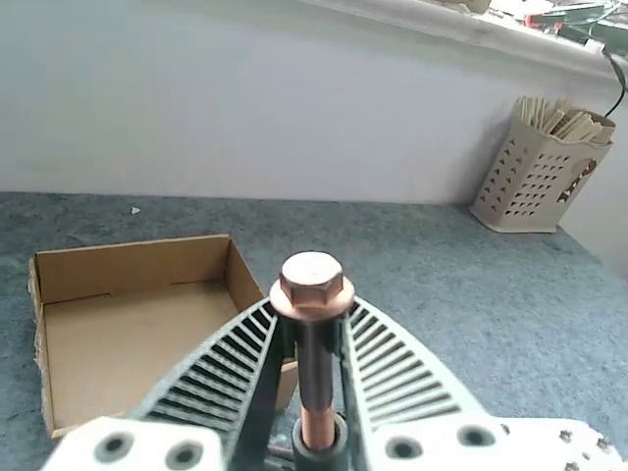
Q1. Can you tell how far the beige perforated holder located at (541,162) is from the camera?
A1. around 60 cm

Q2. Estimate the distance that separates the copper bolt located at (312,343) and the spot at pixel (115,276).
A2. around 29 cm

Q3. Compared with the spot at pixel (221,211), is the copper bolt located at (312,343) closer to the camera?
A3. yes

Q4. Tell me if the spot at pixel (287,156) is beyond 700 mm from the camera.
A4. no

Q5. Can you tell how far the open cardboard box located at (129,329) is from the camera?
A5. around 35 cm

